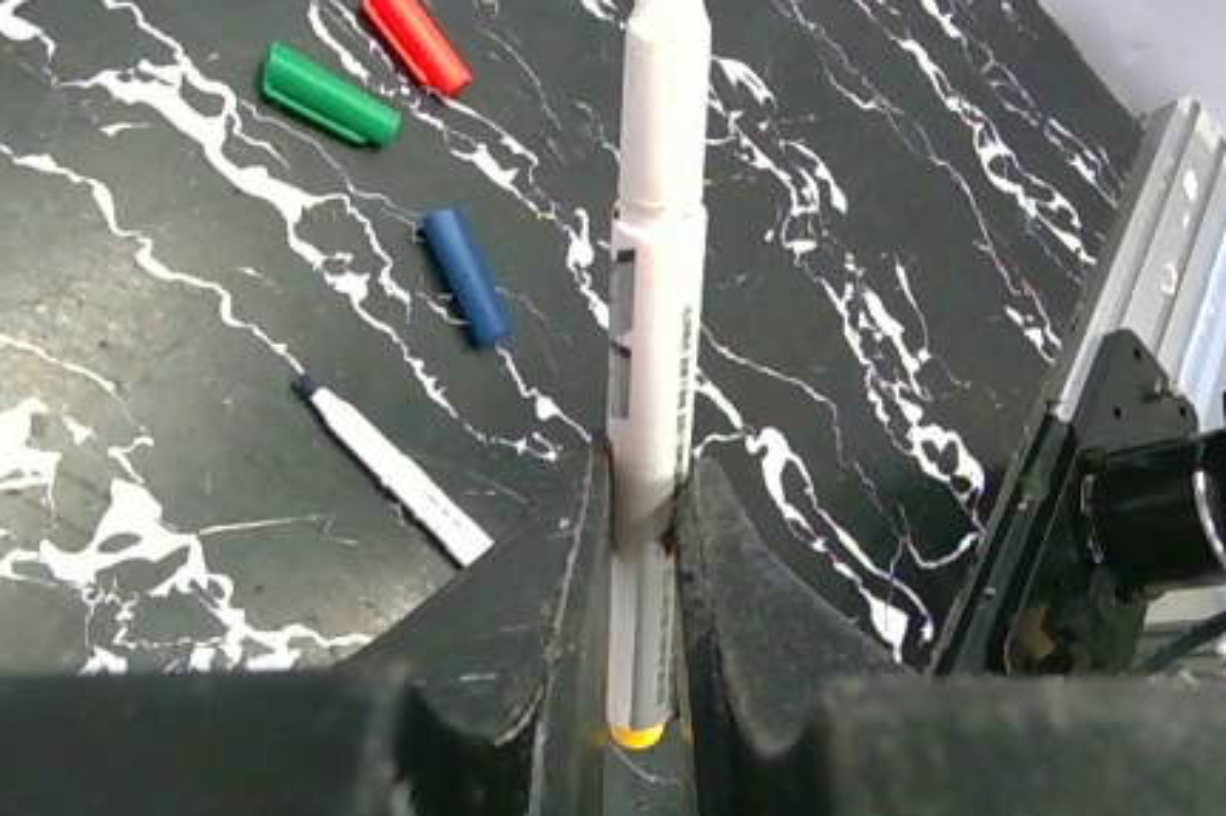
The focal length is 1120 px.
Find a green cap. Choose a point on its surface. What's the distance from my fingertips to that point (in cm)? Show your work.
Where the fingertips would meet: at (643, 484), depth: about 14.9 cm
Green cap: at (294, 81), depth: about 31.6 cm
Forward = object depth - fingertip depth = 31.6 - 14.9 = 16.7 cm
Right of the fingertips: about -10.1 cm
Down from the fingertips: about -9.3 cm
Distance = sqrt(forward^2 + right^2 + down^2) = sqrt(16.7^2 + (-10.1)^2 + (-9.3)^2) = 21.6 cm
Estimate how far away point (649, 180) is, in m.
0.111
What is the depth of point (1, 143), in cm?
27.5
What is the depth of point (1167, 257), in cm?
59.0
